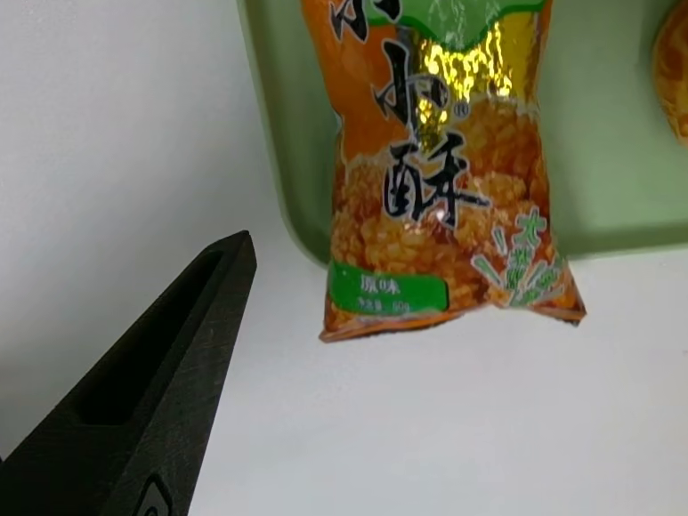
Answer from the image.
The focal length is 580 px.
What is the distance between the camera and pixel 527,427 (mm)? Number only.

286

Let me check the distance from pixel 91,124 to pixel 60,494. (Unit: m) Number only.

0.188

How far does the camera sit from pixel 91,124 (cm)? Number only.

22.8

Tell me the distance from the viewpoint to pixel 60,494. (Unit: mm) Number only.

68

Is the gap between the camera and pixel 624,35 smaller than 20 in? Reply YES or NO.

YES

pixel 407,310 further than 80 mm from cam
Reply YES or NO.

YES

